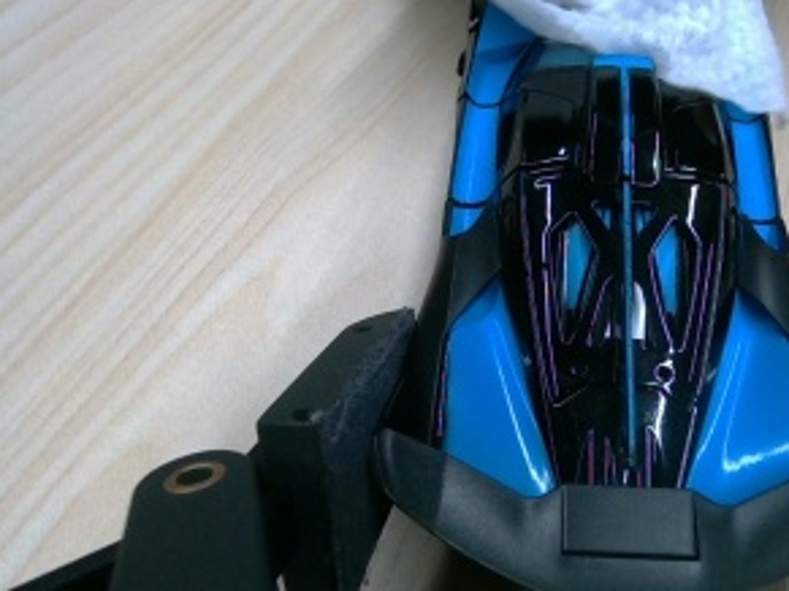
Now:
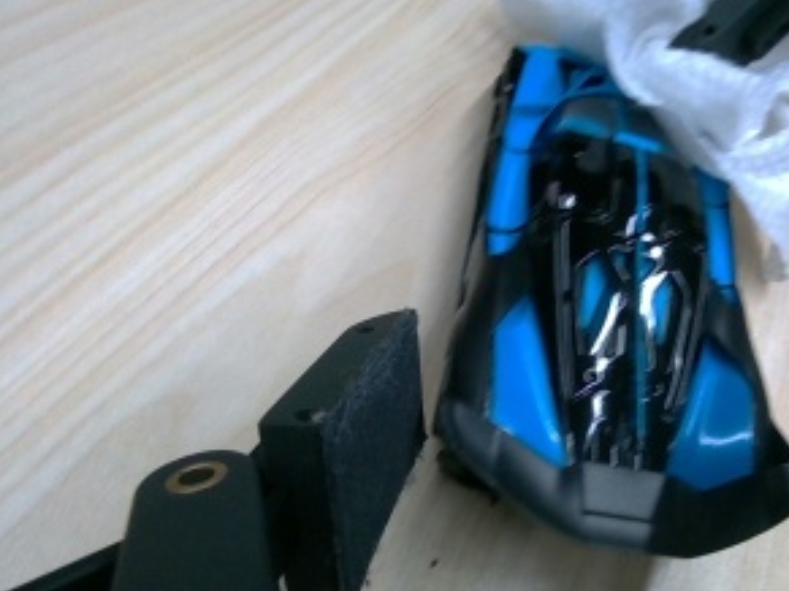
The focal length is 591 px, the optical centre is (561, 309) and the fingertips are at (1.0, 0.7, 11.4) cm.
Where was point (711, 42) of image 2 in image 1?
out of view
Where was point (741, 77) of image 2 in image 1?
out of view
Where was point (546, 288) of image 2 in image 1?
[516, 267]
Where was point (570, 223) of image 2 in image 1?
[546, 182]
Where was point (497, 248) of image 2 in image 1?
[462, 226]
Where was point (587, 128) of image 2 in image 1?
[563, 59]
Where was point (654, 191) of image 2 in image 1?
[646, 118]
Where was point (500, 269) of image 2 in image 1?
[455, 253]
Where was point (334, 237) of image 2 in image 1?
[308, 242]
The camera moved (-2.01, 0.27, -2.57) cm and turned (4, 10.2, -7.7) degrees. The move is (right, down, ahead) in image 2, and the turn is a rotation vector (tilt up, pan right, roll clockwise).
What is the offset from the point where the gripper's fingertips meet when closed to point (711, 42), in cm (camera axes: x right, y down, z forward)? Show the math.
Match in image 1: out of view, so can't triangulate
Depth ≈ 15.0 cm
Right of the camera = (x - centre x) × depth / focal length = (711 - 561) × 15.0 / 591 = 3.8 cm
Down from the camera = (y - centre y) × depth / focal length = (42 - 309) × 15.0 / 591 = -6.8 cm
Offset = (right, down, depth) - fingertips = (3.8, -6.8, 15.0) - (1.0, 0.7, 11.4) = (2.8, -7.5, 3.6) cm
Is that point where the fingertips would close? no
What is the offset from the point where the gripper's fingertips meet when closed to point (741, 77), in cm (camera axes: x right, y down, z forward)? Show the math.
Match in image 1: out of view, so can't triangulate
Depth ≈ 13.9 cm
Right of the camera = (x - centre x) × depth / focal length = (741 - 561) × 13.9 / 591 = 4.2 cm
Down from the camera = (y - centre y) × depth / focal length = (77 - 309) × 13.9 / 591 = -5.5 cm
Offset = (right, down, depth) - fingertips = (4.2, -5.5, 13.9) - (1.0, 0.7, 11.4) = (3.2, -6.2, 2.5) cm
Is that point where the fingertips would close? no
